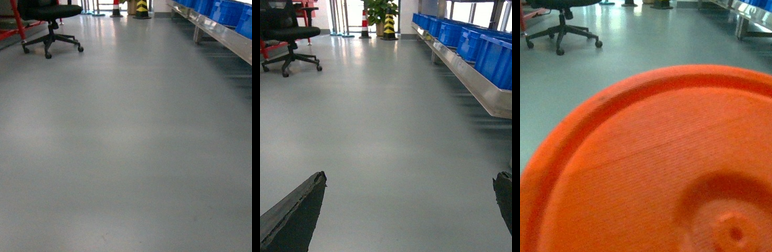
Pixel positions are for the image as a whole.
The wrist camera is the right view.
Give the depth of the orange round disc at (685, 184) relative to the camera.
Around 9cm
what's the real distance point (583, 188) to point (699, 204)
Around 4cm
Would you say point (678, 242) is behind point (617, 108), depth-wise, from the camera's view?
No
